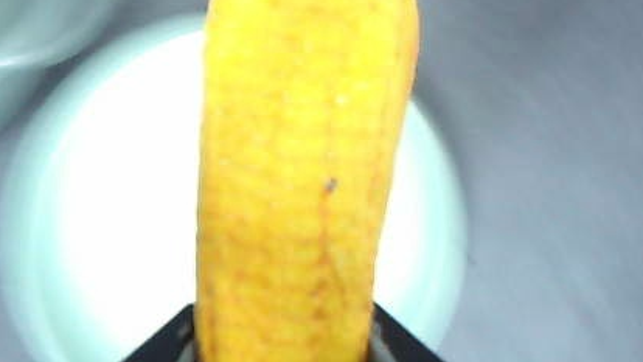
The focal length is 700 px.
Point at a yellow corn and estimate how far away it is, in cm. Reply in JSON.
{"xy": [311, 17], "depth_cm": 10.2}
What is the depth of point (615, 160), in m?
0.357
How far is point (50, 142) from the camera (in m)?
0.305
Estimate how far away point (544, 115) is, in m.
0.352
